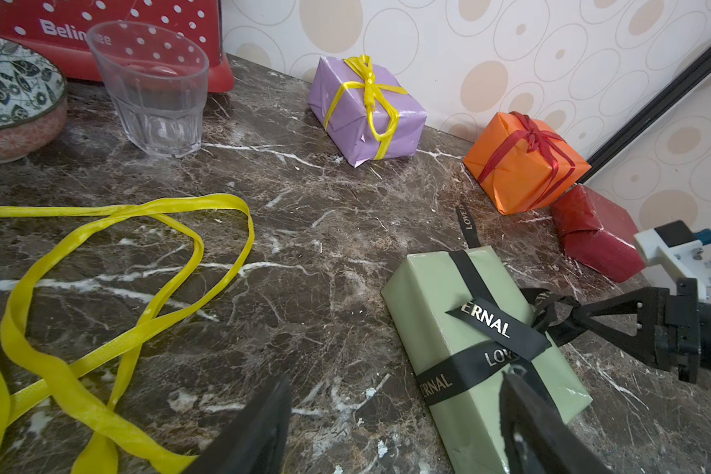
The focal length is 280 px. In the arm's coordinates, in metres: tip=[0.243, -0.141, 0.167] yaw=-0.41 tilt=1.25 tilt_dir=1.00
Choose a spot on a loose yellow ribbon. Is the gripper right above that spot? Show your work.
Loose yellow ribbon: pixel (68, 383)
Spot straight below the gripper: (298, 453)
Offset right in the image ~ -0.142 m
Offset up in the image ~ 0.023 m
Image right, in the arm's axes = (cos(yaw), sin(yaw)) = (cos(-0.41), sin(-0.41)) = (0.917, -0.399)
Image up, in the arm's axes = (-sin(yaw), cos(yaw)) = (0.399, 0.917)
Move = offset right * image right + offset up * image up = -0.142 * (0.917, -0.399) + 0.023 * (0.399, 0.917) = (-0.121, 0.078) m
Target = tip + move = (0.243, -0.141) + (-0.121, 0.078) = (0.122, -0.063) m
Length of the move = sqrt((-0.121)**2 + 0.078**2) = 0.144 m
Lined up (within 0.02 m)? 0.144 >= 0.02, so no
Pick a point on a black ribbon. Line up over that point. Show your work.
Black ribbon: pixel (494, 328)
Spot straight below the gripper: (298, 453)
Offset right in the image ~ 0.138 m
Offset up in the image ~ 0.084 m
Image right, in the arm's axes = (cos(yaw), sin(yaw)) = (cos(-0.41), sin(-0.41)) = (0.917, -0.399)
Image up, in the arm's axes = (-sin(yaw), cos(yaw)) = (0.399, 0.917)
Move = offset right * image right + offset up * image up = 0.138 * (0.917, -0.399) + 0.084 * (0.399, 0.917) = (0.160, 0.022) m
Target = tip + move = (0.243, -0.141) + (0.160, 0.022) = (0.403, -0.119) m
Length of the move = sqrt(0.160**2 + 0.022**2) = 0.162 m
Lined up to begin with (within 0.02 m)? 0.162 >= 0.02, so no
